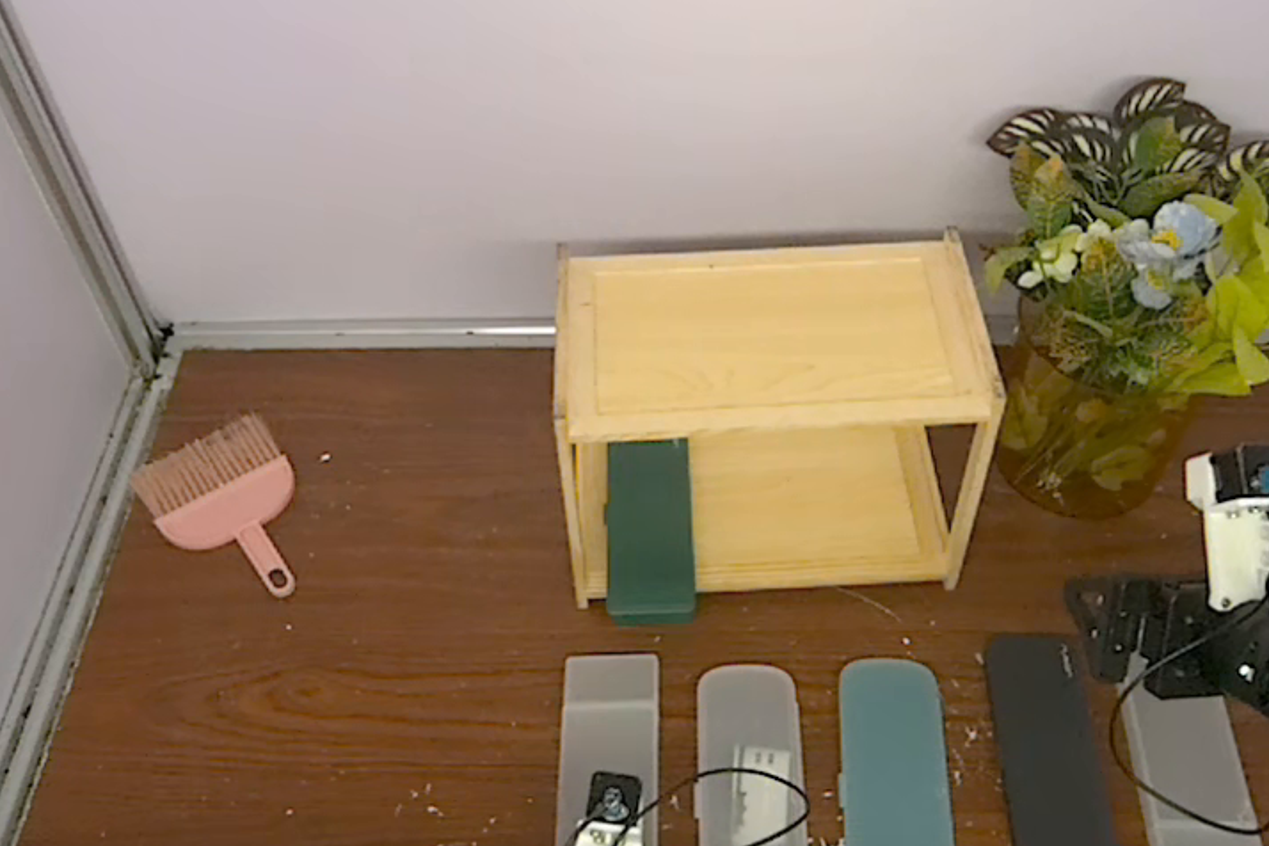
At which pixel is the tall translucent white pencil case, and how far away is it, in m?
(1205, 816), 0.702 m
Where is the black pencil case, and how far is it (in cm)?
(1065, 802), 92.5 cm
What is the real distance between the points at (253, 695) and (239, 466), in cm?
22.9
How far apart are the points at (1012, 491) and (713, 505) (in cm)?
26.1
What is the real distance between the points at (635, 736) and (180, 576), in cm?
42.0
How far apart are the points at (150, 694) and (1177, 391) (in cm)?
82.2
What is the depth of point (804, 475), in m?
1.095
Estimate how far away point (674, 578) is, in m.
1.008
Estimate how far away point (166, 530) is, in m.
1.088
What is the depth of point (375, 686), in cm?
99.7
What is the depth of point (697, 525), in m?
1.072
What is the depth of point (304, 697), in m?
0.999
